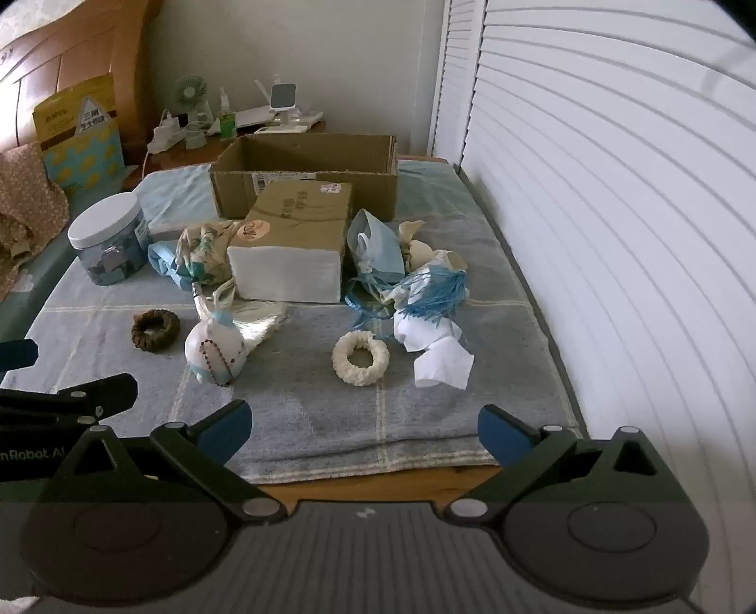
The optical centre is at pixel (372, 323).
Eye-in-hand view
Input: Where would the cream scrunchie be in the camera's coordinate system (x right, y down, z forward)? Give x, y, z in m.
Output: (-0.009, 0.034, 0.249)
